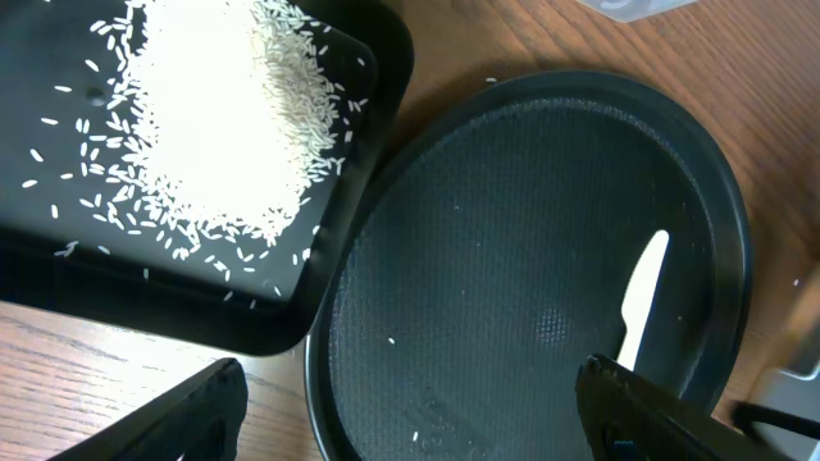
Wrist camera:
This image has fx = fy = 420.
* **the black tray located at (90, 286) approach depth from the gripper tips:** 0.104m.
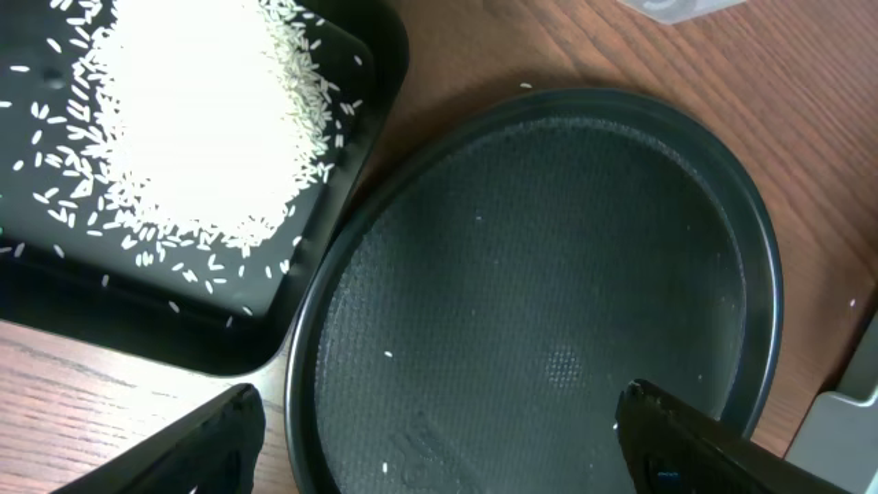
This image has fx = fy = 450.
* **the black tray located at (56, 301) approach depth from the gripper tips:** 0.099m.
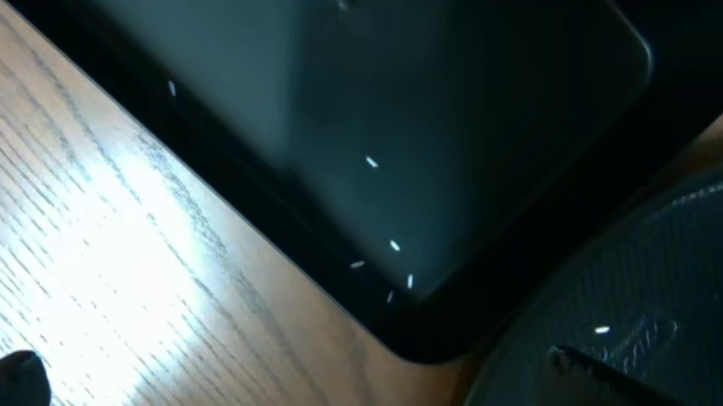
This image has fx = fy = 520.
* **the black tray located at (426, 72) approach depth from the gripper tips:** 0.160m.
